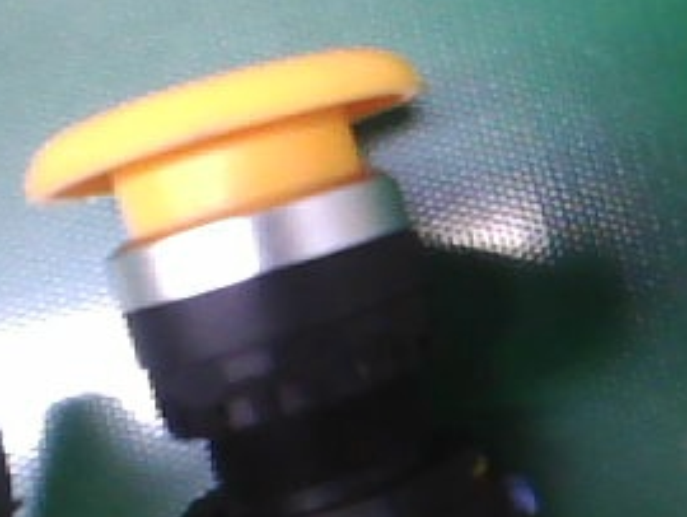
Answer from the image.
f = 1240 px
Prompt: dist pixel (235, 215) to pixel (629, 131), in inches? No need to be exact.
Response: My estimate is 2 in.

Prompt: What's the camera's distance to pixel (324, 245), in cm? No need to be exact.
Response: 11 cm, roughly.

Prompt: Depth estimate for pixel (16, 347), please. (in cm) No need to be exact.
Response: Maybe 15 cm.

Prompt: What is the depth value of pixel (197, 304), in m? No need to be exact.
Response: Maybe 0.11 m.

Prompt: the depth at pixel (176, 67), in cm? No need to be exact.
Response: The depth is 15 cm.

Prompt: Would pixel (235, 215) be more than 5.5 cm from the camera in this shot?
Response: yes

